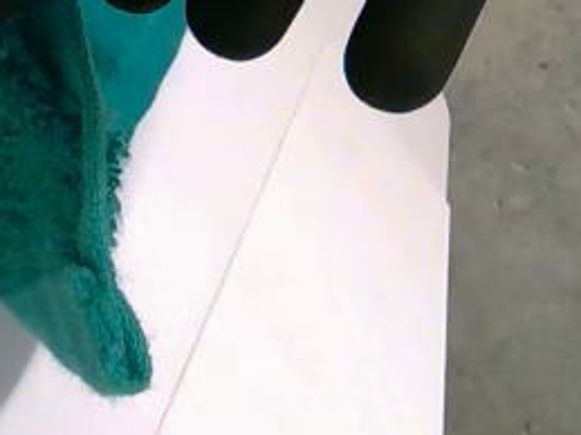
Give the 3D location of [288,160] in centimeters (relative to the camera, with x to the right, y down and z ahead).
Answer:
(-0.1, -2.4, 37.9)

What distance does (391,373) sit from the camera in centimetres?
37.1

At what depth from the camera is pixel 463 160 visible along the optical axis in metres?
0.717

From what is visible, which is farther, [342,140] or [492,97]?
[492,97]

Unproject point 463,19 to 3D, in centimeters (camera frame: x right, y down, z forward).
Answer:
(2.3, -2.7, 12.4)

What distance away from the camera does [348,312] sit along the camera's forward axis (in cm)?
36.3

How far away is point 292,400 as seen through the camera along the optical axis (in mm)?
301

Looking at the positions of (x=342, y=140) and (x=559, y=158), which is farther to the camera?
(x=559, y=158)

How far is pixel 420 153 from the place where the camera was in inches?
21.41

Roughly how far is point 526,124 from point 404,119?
0.177 m

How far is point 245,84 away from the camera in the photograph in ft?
1.241

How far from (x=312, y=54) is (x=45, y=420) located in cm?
30.1

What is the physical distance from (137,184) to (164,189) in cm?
1.4

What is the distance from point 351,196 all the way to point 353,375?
0.332 feet

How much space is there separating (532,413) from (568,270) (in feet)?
0.486

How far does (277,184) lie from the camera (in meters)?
0.360

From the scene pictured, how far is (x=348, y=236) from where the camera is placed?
396 mm

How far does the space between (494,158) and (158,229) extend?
48.0cm

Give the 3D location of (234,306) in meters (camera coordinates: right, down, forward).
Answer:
(-0.019, 0.028, 0.295)

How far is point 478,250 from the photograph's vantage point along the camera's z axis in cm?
75.6
